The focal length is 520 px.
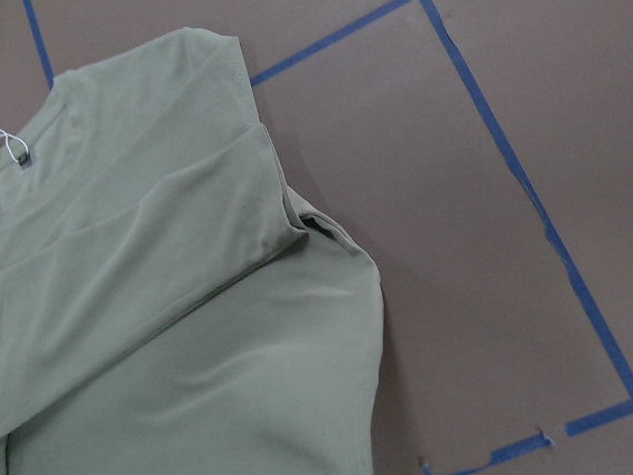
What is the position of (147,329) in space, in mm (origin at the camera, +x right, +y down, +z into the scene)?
(-157, 86, 483)

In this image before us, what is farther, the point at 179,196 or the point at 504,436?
the point at 179,196

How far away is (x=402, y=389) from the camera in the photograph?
42.2 centimetres

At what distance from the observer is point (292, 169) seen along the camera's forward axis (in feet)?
1.640

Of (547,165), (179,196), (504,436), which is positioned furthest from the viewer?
(179,196)

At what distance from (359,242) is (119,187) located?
10.15 inches

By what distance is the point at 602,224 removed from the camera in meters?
0.406

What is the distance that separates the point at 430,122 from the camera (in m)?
0.463

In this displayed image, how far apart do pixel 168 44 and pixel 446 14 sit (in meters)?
0.279

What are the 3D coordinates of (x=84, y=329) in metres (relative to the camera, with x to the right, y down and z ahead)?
(-0.225, 0.090, 0.503)

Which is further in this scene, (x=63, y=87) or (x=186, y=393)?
(x=63, y=87)

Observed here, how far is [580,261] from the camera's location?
0.404 metres

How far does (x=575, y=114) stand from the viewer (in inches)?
16.95

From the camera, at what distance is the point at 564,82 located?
437 mm

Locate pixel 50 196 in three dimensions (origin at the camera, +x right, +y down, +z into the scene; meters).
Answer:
(-0.283, -0.044, 0.555)

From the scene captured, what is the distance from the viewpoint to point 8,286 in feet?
1.767

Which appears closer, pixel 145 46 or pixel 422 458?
pixel 422 458

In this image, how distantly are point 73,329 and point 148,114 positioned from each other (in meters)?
0.228

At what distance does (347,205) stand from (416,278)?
91mm

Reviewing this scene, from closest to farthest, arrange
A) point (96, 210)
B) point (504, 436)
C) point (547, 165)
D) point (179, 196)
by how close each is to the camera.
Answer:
point (504, 436)
point (547, 165)
point (179, 196)
point (96, 210)

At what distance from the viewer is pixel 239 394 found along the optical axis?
1.365 ft

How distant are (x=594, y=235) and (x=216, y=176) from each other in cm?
33.0

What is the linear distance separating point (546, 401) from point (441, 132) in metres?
0.237
